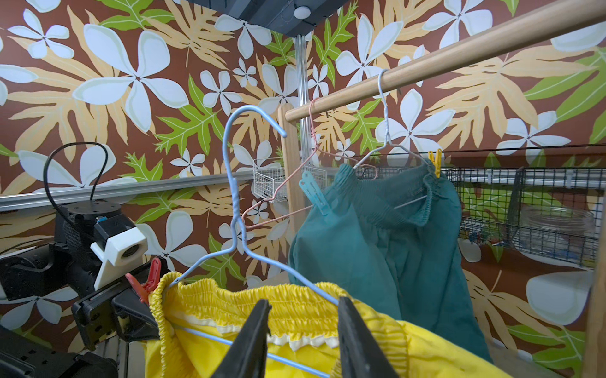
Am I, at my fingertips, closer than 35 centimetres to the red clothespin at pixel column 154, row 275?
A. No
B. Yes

B.

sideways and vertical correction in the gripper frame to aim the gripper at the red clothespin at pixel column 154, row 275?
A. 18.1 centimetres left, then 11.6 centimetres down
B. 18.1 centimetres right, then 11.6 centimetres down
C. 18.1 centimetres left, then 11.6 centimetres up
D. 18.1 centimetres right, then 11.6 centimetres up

A.

